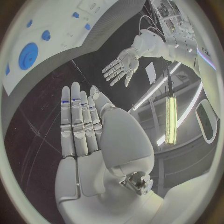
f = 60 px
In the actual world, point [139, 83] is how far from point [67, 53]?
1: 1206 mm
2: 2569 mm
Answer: 1
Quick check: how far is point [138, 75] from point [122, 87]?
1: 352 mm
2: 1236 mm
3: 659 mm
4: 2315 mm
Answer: 1
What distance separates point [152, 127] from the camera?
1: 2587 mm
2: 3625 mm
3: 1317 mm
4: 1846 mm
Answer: 1
